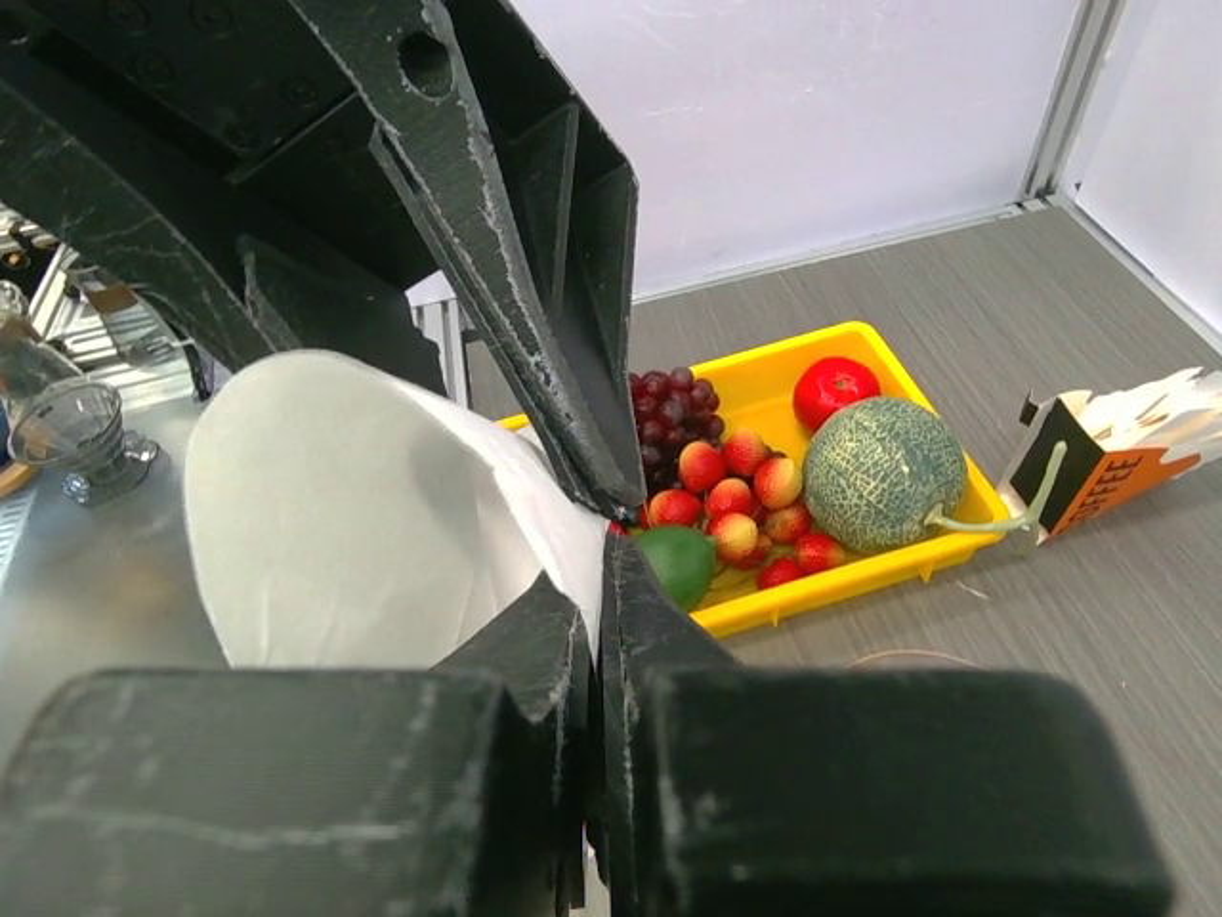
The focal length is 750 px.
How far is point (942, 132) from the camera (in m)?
0.84
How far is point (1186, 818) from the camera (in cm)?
46.5
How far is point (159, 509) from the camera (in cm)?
74.0
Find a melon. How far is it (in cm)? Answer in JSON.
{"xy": [884, 459], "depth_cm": 52.4}
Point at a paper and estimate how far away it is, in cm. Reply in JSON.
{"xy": [371, 520], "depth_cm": 15.3}
